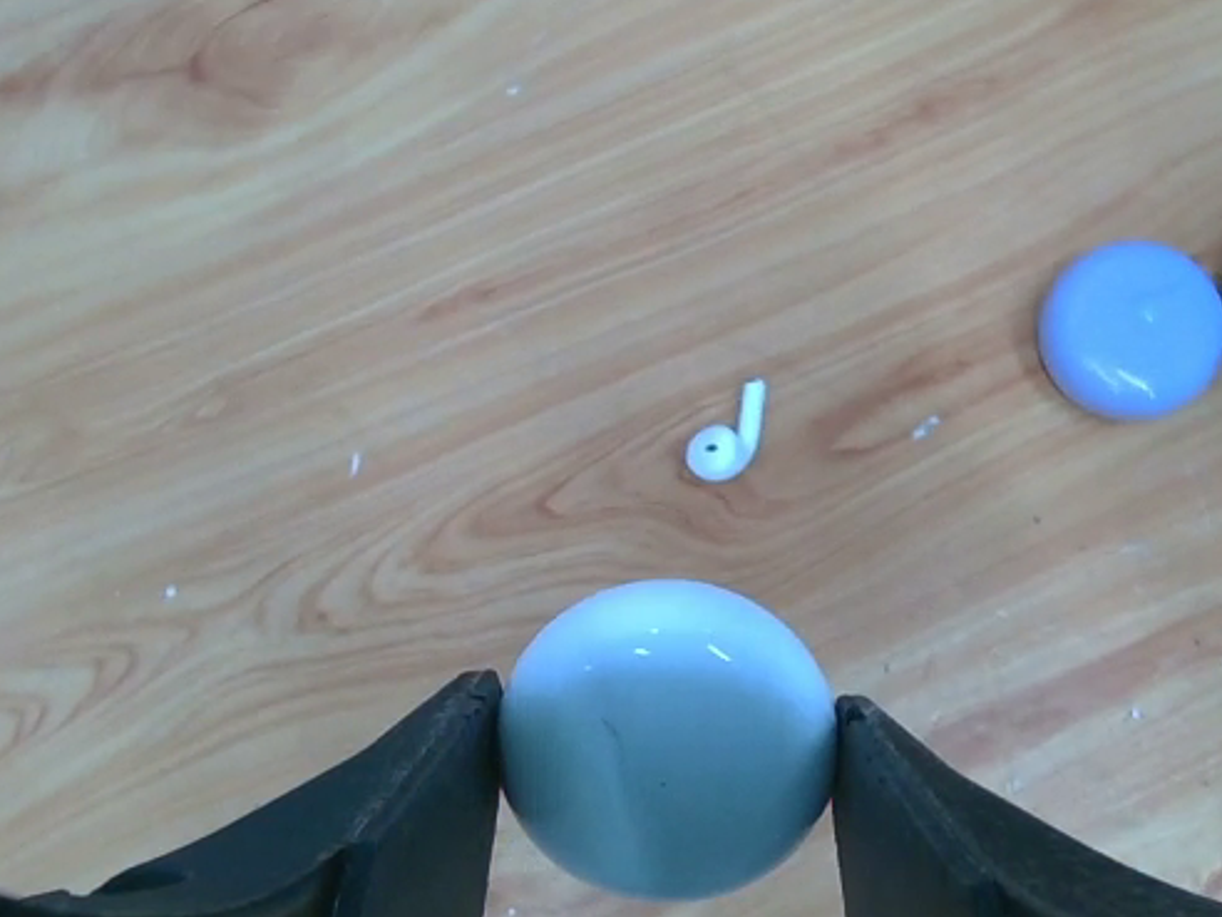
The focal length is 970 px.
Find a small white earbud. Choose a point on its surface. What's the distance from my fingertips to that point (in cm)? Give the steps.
Where the fingertips would meet: pixel (666, 709), depth ≈ 14.9 cm
Small white earbud: pixel (719, 453), depth ≈ 26.9 cm
Ahead = object depth − fingertip depth = 26.9 − 14.9 = 12.0 cm
Right of the fingertips ≈ 1.4 cm
Down from the fingertips ≈ -5.6 cm
Total distance = √(ahead² + right² + down²) = √(12.0² + 1.4² + (-5.6)²) = 13.3 cm
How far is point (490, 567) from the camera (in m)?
0.277
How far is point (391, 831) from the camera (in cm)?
9.0
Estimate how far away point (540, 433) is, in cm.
28.2
